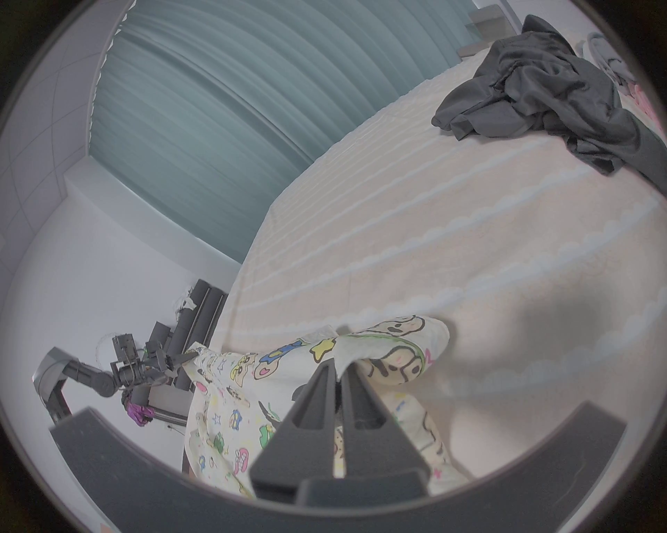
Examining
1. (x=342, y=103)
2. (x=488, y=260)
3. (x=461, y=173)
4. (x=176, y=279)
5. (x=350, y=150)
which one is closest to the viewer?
(x=488, y=260)

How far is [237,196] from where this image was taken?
152.9cm

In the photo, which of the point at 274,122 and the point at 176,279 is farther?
the point at 176,279

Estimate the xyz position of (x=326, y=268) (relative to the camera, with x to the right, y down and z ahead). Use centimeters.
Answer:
(-1.1, 0.3, 29.7)

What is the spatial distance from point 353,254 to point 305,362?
0.600ft

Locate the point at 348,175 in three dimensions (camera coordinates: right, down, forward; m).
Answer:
(0.042, -0.253, 0.465)

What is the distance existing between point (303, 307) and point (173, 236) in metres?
2.325

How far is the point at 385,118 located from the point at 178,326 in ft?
7.704

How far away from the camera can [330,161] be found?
0.720 metres

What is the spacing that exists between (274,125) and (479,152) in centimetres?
133.5

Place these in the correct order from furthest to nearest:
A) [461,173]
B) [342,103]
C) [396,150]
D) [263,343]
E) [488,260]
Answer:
[342,103], [396,150], [263,343], [461,173], [488,260]

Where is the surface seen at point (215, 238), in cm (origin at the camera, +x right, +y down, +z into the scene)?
(-142.1, -34.0, 190.9)

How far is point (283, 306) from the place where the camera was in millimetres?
332

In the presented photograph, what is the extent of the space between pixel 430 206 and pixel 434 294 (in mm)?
122

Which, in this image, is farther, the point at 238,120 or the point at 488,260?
the point at 238,120

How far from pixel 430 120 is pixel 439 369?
0.499 meters

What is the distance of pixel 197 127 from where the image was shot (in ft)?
3.215

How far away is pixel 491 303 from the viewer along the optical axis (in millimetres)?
111

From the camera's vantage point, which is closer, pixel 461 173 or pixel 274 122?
pixel 461 173

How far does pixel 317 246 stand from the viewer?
1.196ft

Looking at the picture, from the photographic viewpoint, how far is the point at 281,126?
103.2 centimetres

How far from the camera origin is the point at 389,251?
0.221 metres

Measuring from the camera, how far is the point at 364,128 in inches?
26.69
